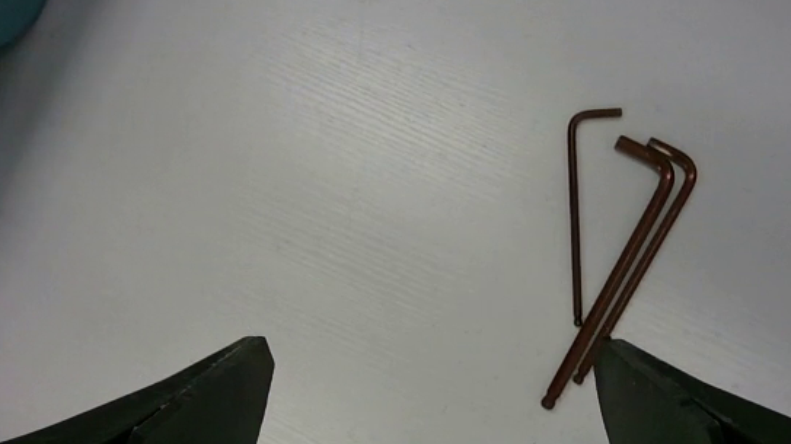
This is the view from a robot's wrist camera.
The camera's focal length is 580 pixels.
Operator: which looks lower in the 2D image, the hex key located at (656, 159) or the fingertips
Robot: The fingertips are lower in the 2D image.
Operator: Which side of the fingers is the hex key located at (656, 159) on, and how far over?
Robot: About 12.7 cm right, I think.
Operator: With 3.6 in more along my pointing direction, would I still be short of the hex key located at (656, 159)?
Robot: yes
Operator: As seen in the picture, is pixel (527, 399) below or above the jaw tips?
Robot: Pixel (527, 399) appears below the jaw tips in the picture.
